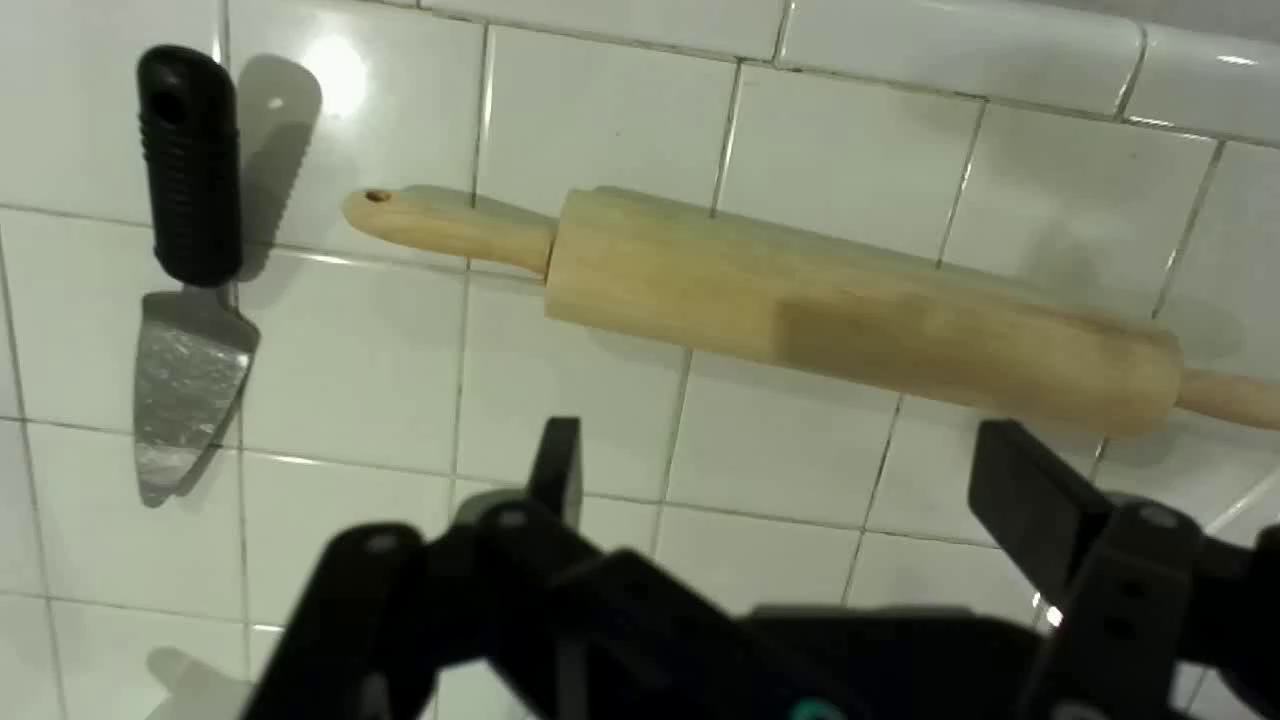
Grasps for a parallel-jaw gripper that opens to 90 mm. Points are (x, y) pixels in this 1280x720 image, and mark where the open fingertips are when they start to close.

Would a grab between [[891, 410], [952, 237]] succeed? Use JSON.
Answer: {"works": true}

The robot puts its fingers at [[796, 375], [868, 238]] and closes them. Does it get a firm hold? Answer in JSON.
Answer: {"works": true}

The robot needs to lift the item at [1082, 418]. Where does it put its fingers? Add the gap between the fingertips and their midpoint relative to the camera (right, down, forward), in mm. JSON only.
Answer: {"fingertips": [[834, 387], [883, 238]], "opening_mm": 71, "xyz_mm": [98, -21, 331]}

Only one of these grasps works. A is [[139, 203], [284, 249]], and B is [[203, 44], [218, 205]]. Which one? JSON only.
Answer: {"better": "A", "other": "finger_hits_object"}

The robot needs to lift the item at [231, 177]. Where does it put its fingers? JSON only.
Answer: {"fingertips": [[128, 141], [293, 184]]}

